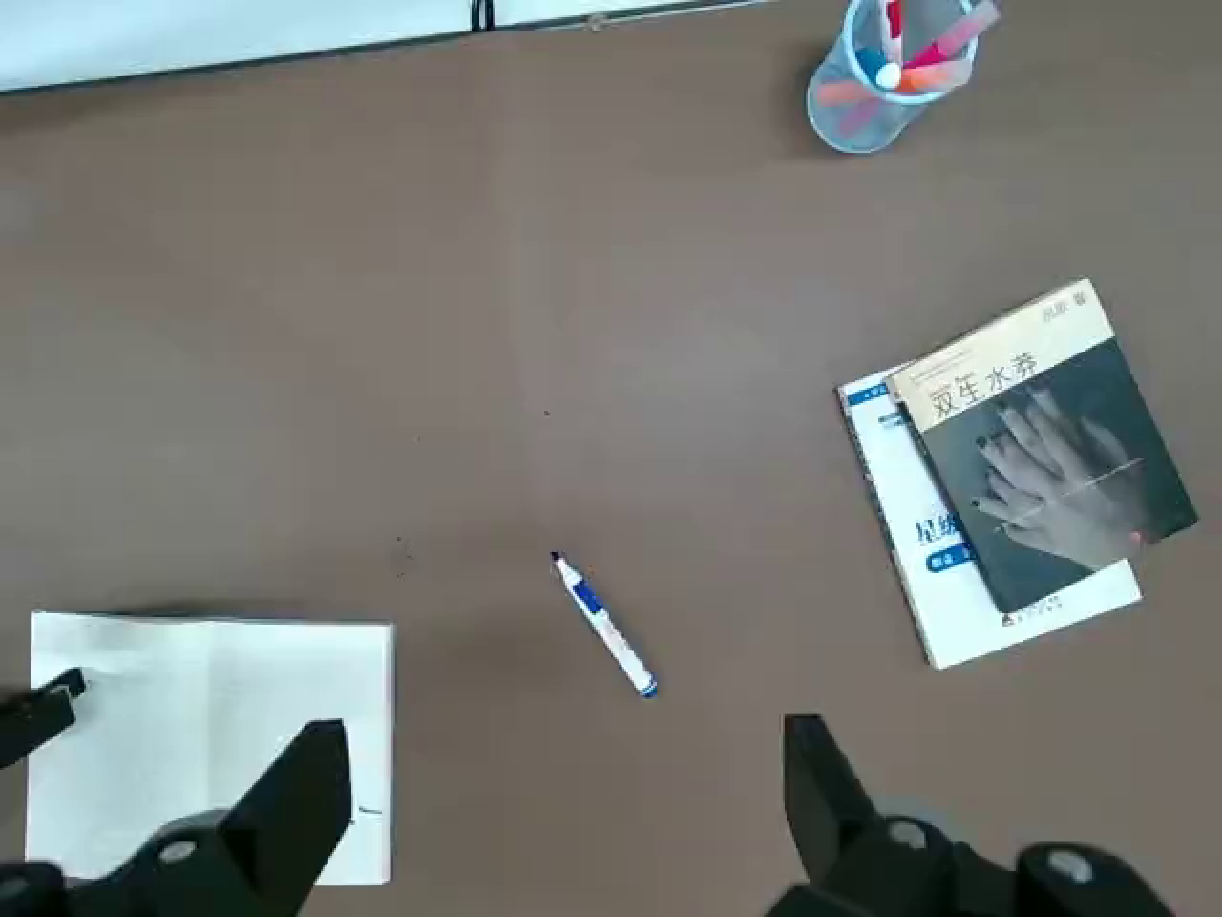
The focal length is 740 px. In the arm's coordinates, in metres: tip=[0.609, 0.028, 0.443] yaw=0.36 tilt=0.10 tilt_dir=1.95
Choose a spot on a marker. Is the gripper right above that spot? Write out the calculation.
Marker: pixel (606, 625)
Spot straight below the gripper: (606, 524)
Gap right in the image ≈ -0.001 m
Gap up in the image ≈ -0.080 m
Image right, in the arm's axes = (cos(yaw), sin(yaw)) = (cos(0.36), sin(0.36)) = (0.936, 0.352)
Image up, in the arm's axes = (-sin(yaw), cos(yaw)) = (-0.352, 0.936)
Move = gap right · image right + gap up · image up = -0.001 · (0.936, 0.352) + (-0.080) · (-0.352, 0.936) = (0.027, -0.075) m
Target = tip + move = (0.609, 0.028) + (0.027, -0.075) = (0.636, -0.047) m
Distance to move = √(0.027² + (-0.075)²) = 0.080 m
Lined up (within 0.02 m)? 0.080 ≥ 0.02, so no
